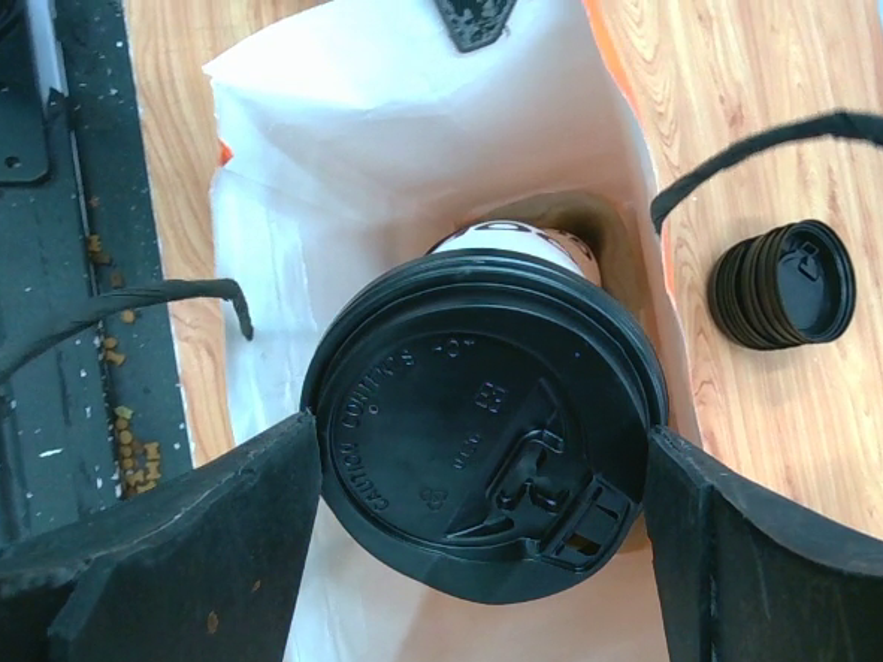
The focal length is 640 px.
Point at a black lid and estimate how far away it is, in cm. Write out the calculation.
Position in the image: (486, 420)
Edges: (433, 588), (526, 254)
Size in the image = sqrt((526 - 433)^2 + (588 - 254)^2) = 347 px
Actual size: about 7.9 cm
Distance from the camera = focal length * actual size / size in the image = 640 * 7.9 / 347 = 14.6 cm
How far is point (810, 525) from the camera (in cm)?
8.5
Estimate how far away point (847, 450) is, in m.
0.57
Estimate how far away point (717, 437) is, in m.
0.51
